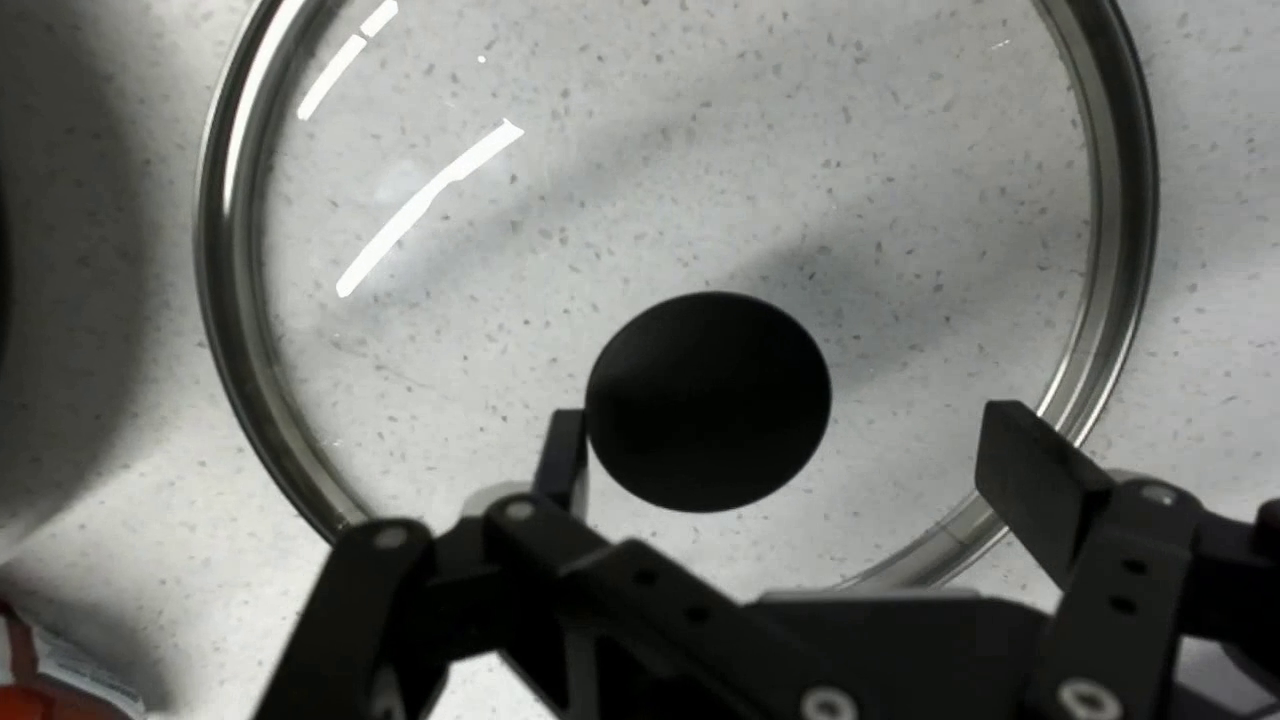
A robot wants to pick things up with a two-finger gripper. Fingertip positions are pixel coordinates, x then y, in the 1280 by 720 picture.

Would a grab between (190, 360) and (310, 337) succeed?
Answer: Yes

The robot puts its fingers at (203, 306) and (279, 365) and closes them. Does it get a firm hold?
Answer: No

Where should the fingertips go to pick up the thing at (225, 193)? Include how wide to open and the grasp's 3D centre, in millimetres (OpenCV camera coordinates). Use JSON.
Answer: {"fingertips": [[189, 346], [303, 332]], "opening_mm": 35, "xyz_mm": [-122, -4, 223]}

